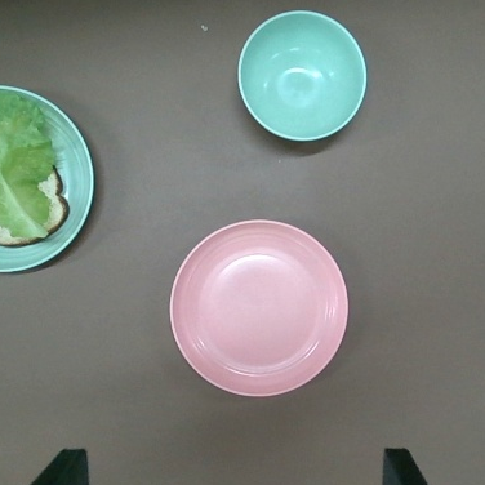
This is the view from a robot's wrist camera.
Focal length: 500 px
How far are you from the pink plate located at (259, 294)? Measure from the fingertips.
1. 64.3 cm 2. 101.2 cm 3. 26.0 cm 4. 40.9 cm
4.
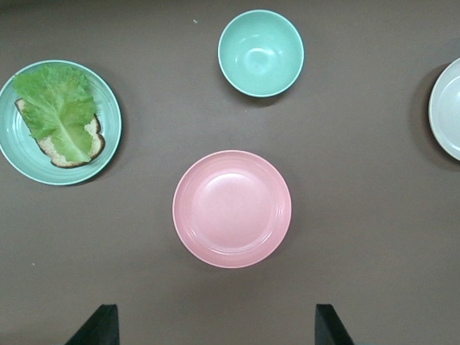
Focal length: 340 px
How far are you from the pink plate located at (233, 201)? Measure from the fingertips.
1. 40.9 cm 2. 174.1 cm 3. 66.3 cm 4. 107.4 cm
1.
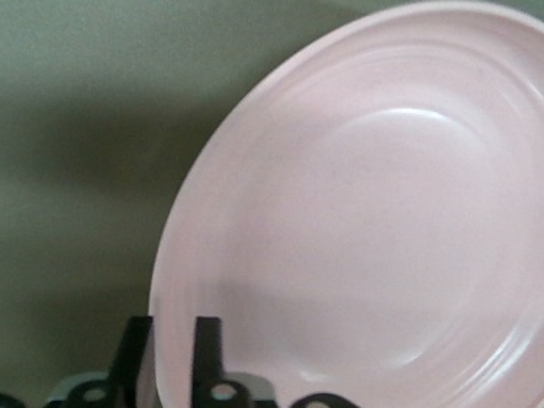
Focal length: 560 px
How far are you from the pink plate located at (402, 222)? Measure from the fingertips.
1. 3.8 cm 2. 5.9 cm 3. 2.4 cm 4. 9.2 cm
4.
